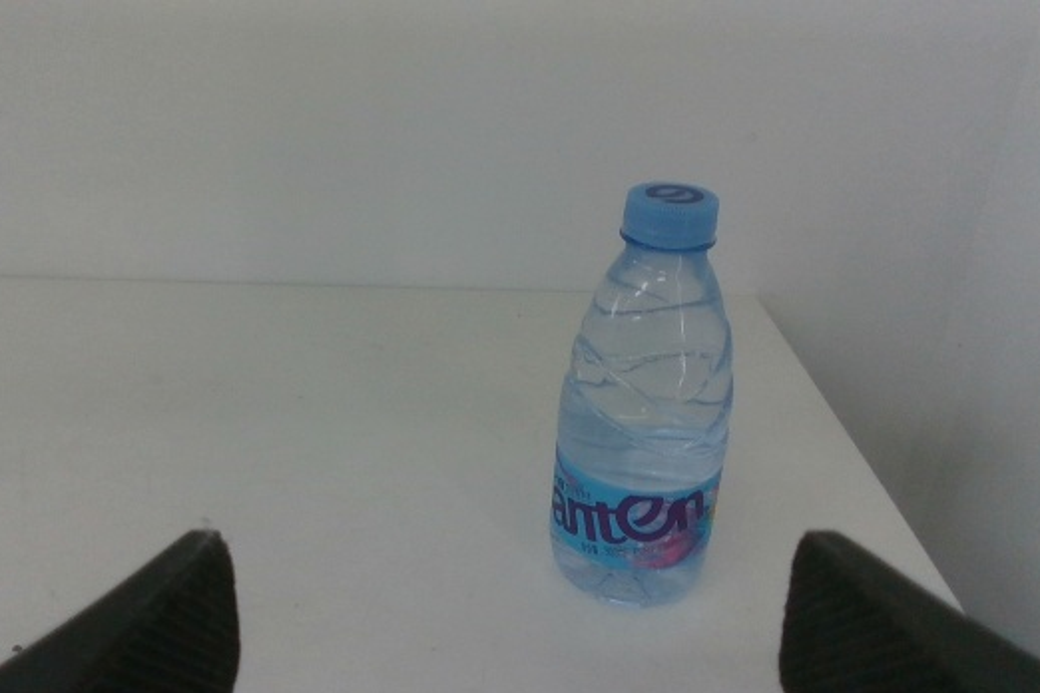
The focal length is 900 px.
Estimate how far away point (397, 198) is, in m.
0.632
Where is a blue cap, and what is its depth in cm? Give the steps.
Position in the image: (670, 210)
Opposite edges: (626, 211), (715, 222)
Span in the image = sqrt((715 - 626)^2 + (222 - 211)^2) = 90 px
Real span ≈ 3.0 cm
Distance = focal length * real span / span in the image = 900 * 3.0 / 90 = 30.0 cm
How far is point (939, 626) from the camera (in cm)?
8.9
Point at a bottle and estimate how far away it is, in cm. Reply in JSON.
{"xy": [648, 387], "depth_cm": 32.6}
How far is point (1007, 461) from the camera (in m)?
0.595
